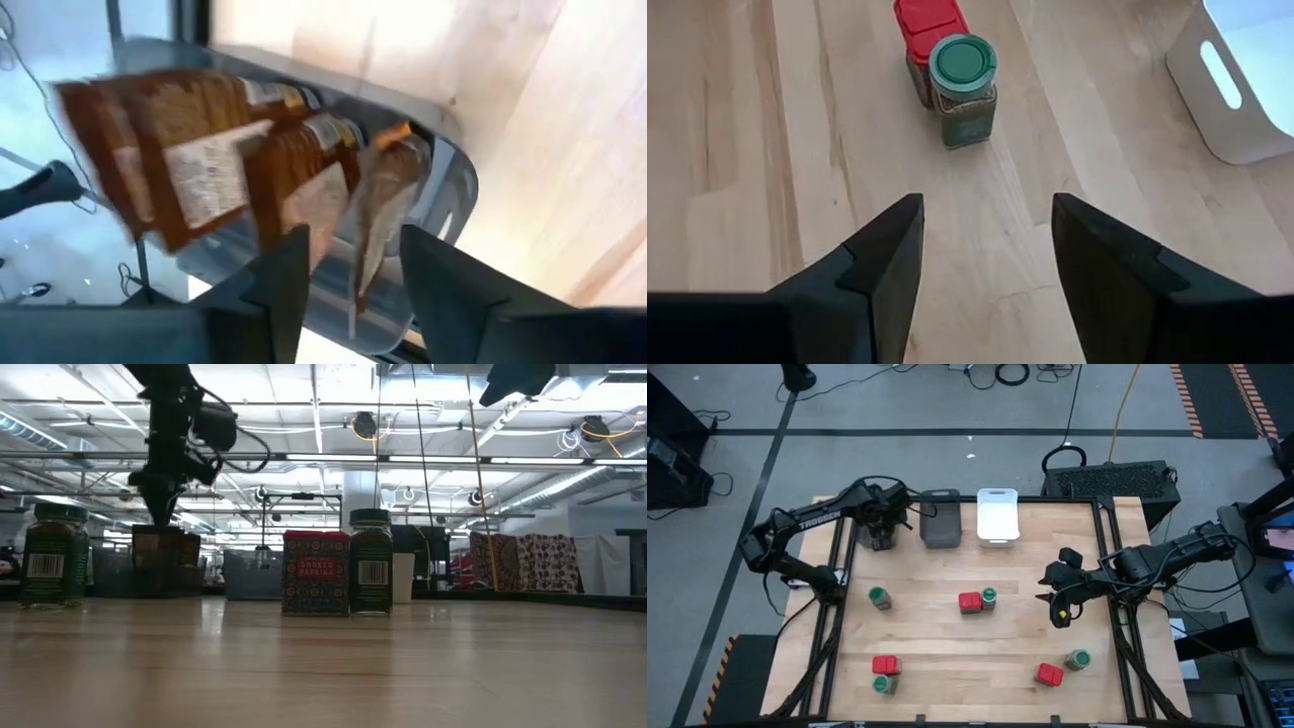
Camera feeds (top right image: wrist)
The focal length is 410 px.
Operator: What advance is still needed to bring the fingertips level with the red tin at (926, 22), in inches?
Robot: 8.8 inches.
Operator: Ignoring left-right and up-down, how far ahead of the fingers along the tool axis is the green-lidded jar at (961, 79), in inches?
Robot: 6.5 inches.
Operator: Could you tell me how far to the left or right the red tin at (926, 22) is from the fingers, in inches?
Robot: 1.1 inches left.
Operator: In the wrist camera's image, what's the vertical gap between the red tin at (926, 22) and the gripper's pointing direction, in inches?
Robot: 1.1 inches up.
